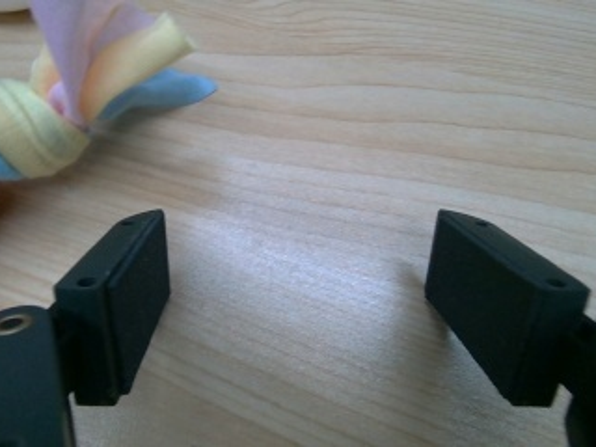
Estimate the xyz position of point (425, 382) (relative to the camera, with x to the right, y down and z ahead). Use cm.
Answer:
(3.0, 3.7, 9.7)

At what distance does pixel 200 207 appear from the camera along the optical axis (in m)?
0.115

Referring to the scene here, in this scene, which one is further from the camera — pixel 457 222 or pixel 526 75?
pixel 526 75

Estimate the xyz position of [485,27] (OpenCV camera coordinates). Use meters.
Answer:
(0.072, -0.076, 0.162)

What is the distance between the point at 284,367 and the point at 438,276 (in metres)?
0.041

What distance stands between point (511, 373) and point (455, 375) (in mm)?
30

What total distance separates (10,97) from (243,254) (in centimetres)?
6.8

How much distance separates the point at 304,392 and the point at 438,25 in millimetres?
144

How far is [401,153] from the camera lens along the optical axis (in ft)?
0.424

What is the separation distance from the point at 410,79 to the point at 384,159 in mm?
38

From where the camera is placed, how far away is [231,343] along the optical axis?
0.098 meters

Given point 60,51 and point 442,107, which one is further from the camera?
point 442,107

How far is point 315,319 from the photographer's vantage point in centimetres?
10.3

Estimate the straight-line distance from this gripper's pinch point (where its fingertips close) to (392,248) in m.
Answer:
0.026

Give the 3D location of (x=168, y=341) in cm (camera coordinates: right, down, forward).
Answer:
(-3.2, 2.9, 9.7)

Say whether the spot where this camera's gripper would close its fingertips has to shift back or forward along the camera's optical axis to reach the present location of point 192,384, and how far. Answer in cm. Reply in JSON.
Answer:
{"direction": "back", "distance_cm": 2.0}

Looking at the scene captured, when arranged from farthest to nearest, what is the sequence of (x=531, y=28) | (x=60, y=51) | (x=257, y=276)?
(x=531, y=28) > (x=257, y=276) > (x=60, y=51)

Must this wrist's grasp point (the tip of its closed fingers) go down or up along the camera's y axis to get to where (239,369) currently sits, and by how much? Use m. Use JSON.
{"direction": "down", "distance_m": 0.028}

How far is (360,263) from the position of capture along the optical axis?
11.1cm

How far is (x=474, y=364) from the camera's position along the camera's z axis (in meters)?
0.100

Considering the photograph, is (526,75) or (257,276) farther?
(526,75)

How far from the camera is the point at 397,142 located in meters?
0.131

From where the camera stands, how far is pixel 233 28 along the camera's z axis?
0.502 feet

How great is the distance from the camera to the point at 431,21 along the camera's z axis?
0.532 ft

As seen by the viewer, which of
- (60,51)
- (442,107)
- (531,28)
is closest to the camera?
(60,51)

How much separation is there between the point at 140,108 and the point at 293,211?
0.063 metres

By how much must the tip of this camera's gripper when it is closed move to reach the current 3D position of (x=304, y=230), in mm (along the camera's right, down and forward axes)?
(2, -5, 1)
